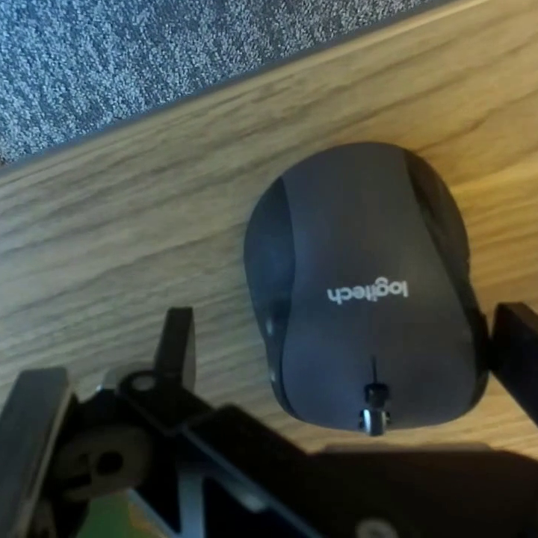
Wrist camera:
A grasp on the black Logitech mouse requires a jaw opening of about 62 mm.
